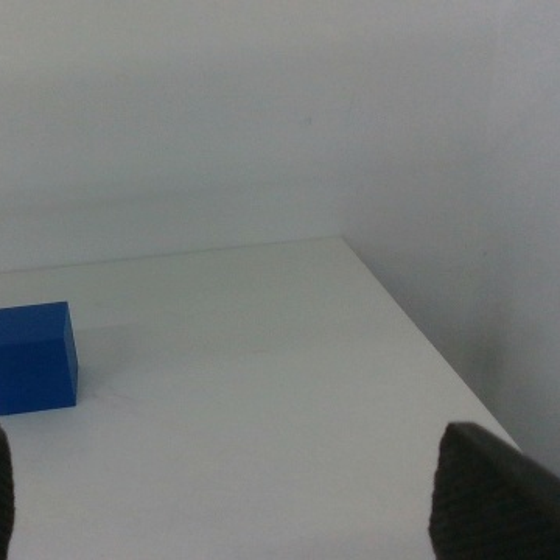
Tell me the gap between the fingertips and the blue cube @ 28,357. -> roughly 32.9 centimeters
